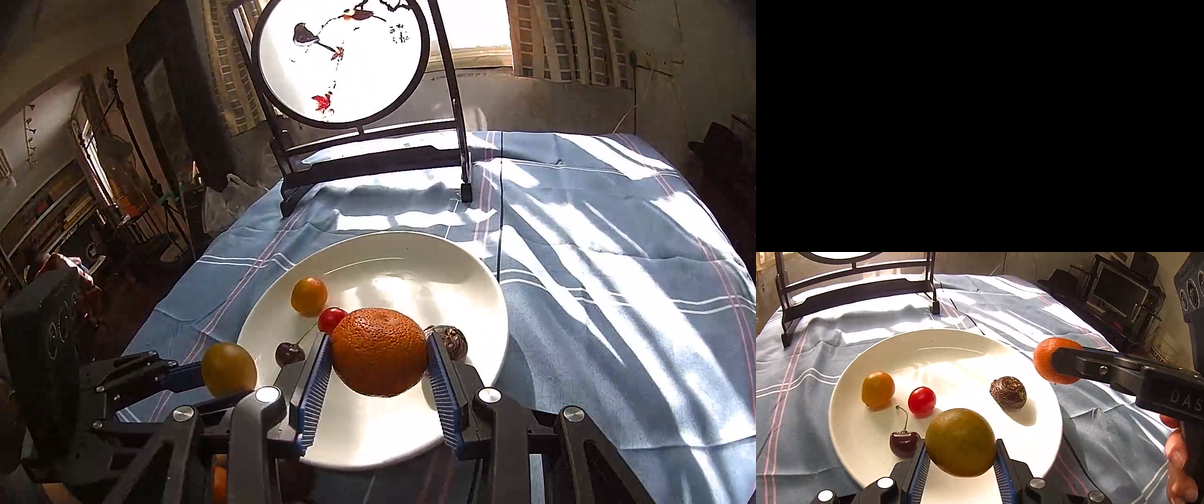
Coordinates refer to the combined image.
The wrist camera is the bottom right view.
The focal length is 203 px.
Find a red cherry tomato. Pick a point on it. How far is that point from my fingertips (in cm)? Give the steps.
Where the fingertips would meet: pixel (960, 448), depth ≈ 13.1 cm
Red cherry tomato: pixel (921, 402), depth ≈ 20.8 cm
Forward = object depth - fingertip depth = 20.8 - 13.1 = 7.7 cm
Right of the fingertips ≈ -4.0 cm
Down from the fingertips ≈ -2.7 cm
Total distance = √(forward² + right² + down²) = √(7.7² + (-4.0)² + (-2.7)²) = 9.1 cm
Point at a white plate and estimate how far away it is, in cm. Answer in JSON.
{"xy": [857, 442], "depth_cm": 17.7}
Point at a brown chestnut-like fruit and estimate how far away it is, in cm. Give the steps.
Position in the image: (1008, 392)
Opposite edges: (998, 378), (1020, 408)
Apparent size = √((1020 - 998)² + (408 - 378)²) = 37 px
Physical size ≈ 4.5 cm
Depth = focal length × physical size / apparent size = 203 × 4.5 / 37 = 24.7 cm
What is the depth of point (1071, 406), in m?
0.266
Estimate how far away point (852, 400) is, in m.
0.207
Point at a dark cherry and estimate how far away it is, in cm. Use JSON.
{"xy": [904, 443], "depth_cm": 17.4}
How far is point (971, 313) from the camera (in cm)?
43.6
